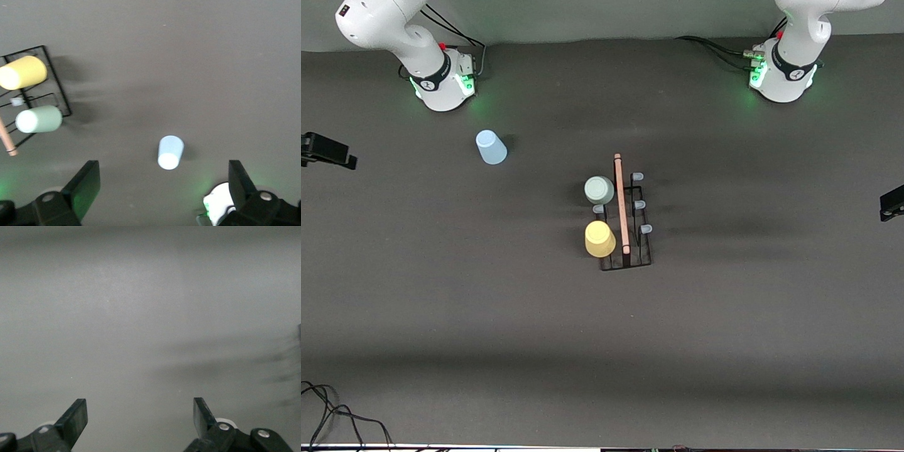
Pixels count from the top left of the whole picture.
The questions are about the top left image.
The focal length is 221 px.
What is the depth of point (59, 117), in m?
0.61
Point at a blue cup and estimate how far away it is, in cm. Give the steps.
Position in the image: (170, 152)
Edge pixels: (167, 169), (173, 135)
Apparent size = sqrt((173 - 167)^2 + (169 - 135)^2) = 35 px
Physical size ≈ 10.6 cm
Distance from the camera = focal length * physical size / apparent size = 221 * 10.6 / 35 = 66.9 cm
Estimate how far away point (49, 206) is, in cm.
9.9
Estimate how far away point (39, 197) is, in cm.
10.4
